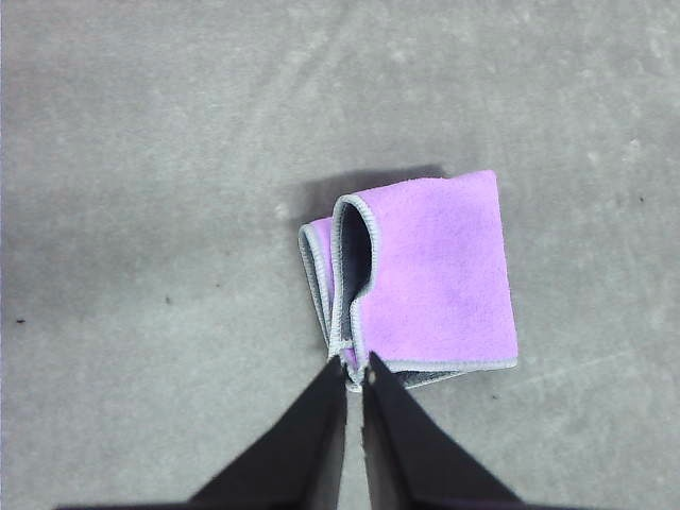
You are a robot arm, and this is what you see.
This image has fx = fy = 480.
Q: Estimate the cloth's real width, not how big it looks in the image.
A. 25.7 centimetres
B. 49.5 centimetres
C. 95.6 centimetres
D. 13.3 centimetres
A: D
